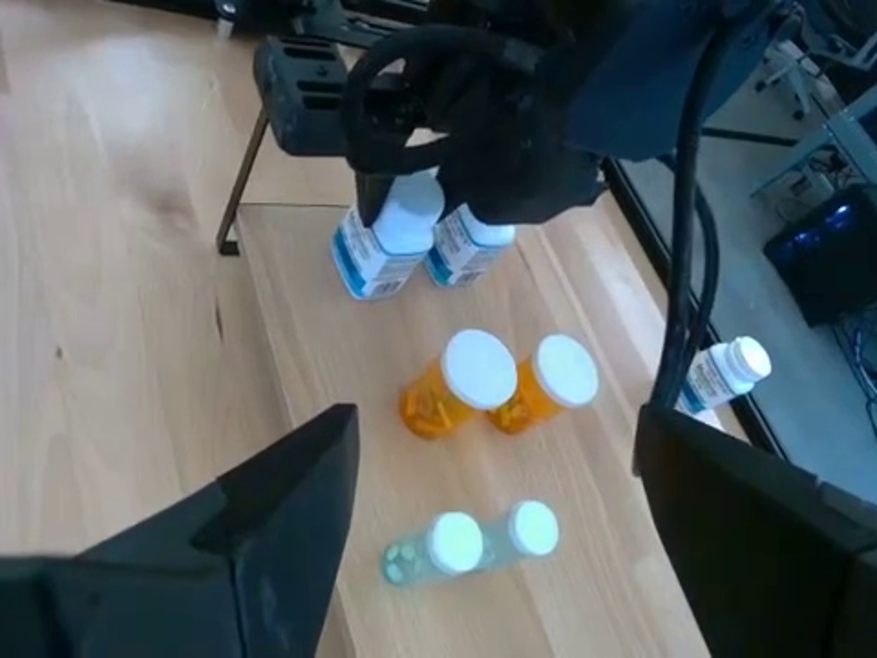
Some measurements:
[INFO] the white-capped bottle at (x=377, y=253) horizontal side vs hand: left
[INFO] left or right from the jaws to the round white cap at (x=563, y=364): right
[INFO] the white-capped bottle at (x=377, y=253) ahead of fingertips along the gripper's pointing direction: 24.6 centimeters
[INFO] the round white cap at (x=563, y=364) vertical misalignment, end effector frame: down by 9.0 centimeters
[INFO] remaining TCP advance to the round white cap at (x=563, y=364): 22.6 centimeters
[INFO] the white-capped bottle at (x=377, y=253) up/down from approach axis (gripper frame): down by 2.7 centimeters
